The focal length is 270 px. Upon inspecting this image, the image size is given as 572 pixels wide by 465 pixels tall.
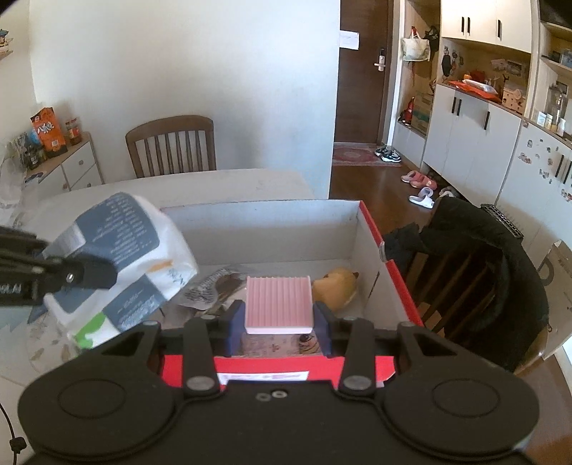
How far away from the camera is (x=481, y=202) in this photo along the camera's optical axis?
1.537 m

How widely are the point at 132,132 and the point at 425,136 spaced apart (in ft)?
7.860

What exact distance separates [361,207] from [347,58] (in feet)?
9.084

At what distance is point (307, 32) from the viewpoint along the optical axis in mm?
915

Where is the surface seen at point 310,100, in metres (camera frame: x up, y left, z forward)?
(0.692, -0.142, 1.145)

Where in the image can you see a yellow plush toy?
(337, 288)

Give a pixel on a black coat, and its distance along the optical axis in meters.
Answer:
(475, 247), 0.455 meters

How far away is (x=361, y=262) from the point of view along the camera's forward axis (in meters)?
0.349

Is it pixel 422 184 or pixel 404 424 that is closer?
pixel 404 424

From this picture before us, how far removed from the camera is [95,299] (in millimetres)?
142

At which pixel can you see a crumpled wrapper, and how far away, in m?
(209, 288), 0.325 m

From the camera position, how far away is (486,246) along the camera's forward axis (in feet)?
1.401

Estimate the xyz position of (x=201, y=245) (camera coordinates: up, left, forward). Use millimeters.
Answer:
(-1, 117, 380)

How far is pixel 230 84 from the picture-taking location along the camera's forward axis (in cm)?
105.4

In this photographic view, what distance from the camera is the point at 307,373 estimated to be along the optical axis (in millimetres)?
209

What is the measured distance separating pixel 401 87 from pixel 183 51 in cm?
240.4

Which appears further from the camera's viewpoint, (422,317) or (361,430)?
(422,317)

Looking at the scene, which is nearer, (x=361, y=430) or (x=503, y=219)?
(x=361, y=430)

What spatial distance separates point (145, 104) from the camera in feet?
3.407

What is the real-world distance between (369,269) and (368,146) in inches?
116.30

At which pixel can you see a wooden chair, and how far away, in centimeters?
[172,147], 120.2 centimeters
